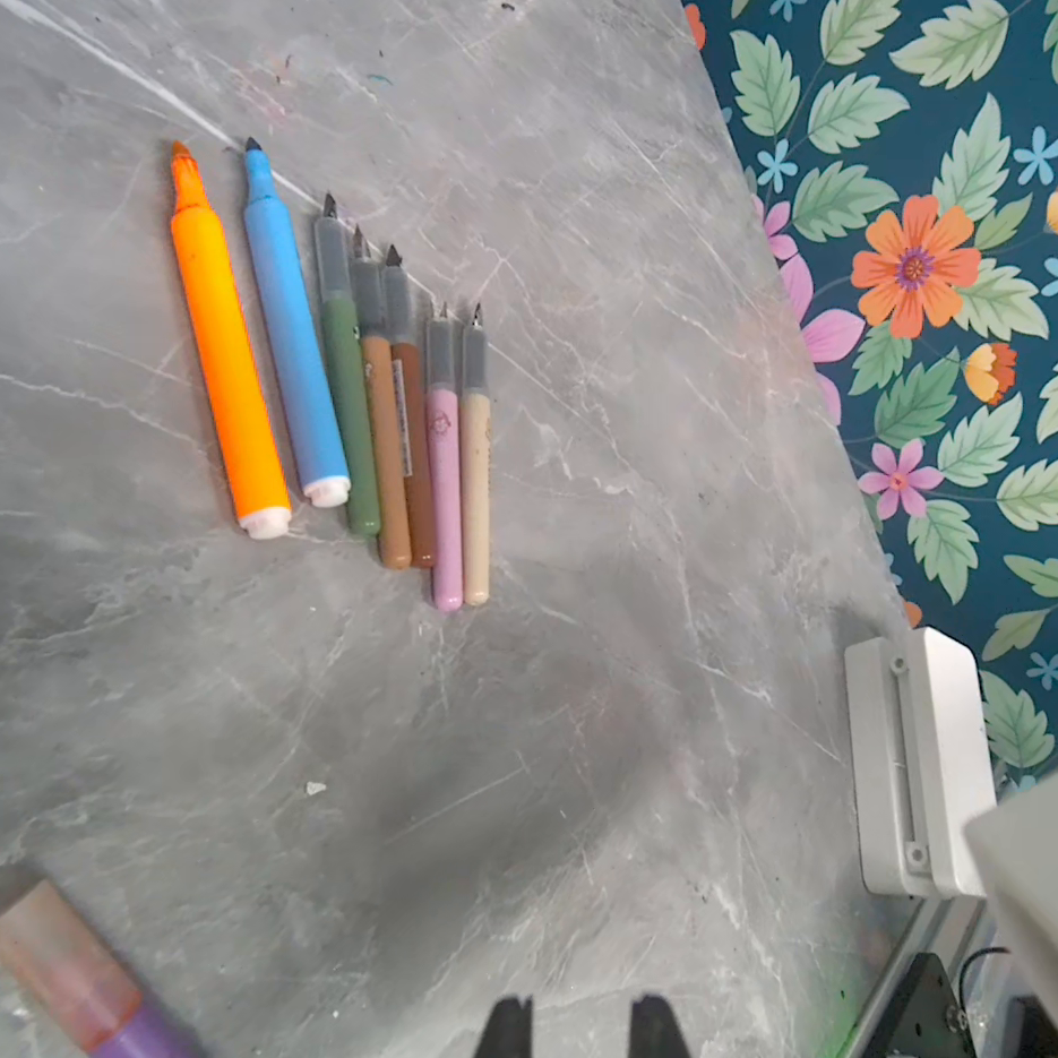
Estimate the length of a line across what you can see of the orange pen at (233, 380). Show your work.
Actual span ≈ 12.4 cm
Edge pixels: (179, 143), (270, 538)
Span in the image = √((270 - 179)² + (538 - 143)²) = 405 px
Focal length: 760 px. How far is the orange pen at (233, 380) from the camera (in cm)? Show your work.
Distance from the camera = focal length · actual span / span in the image = 760 · 12.4 / 405 = 23.3 cm
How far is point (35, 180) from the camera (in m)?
0.22
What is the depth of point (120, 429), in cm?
22.0
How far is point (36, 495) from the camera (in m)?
0.20
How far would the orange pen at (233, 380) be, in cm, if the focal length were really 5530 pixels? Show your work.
Distance from the camera = focal length · actual span / span in the image = 5530 · 12.4 / 405 = 169.3 cm
